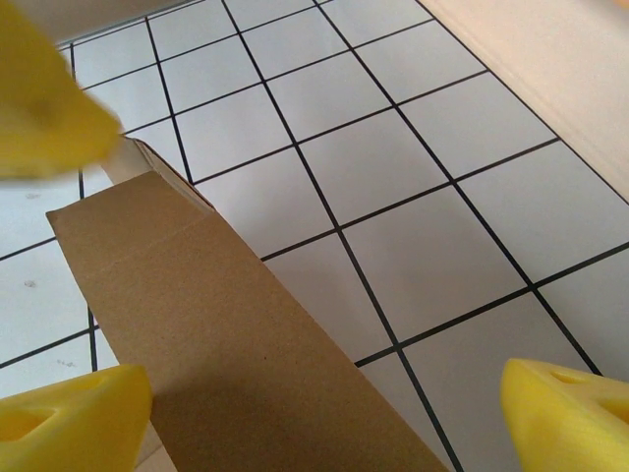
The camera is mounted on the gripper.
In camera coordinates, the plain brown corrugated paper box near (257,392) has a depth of 9.7 cm.
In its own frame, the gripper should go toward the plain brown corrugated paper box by 1.6 cm to the left and 0.5 cm down.
